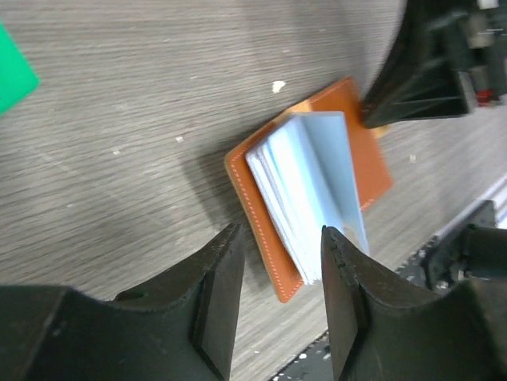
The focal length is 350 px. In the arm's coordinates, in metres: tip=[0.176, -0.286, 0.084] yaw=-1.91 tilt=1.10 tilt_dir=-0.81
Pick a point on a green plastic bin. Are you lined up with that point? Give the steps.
Green plastic bin: pixel (8, 72)
Going straight down, the gripper lands at: (200, 224)
Gap right in the image ≈ -0.093 m
Gap up in the image ≈ 0.055 m
Image right, in the arm's axes = (cos(yaw), sin(yaw)) = (cos(-1.91), sin(-1.91)) = (-0.333, -0.943)
Image up, in the arm's axes = (-sin(yaw), cos(yaw)) = (0.943, -0.333)
Move = gap right × image right + gap up × image up = -0.093 × (-0.333, -0.943) + 0.055 × (0.943, -0.333) = (0.083, 0.069) m
Goal = tip + move = (0.176, -0.286) + (0.083, 0.069) = (0.259, -0.217) m
Distance to move = √(0.083² + 0.069²) = 0.108 m
Lined up (within 0.02 m)? 0.108 ≥ 0.02, so no
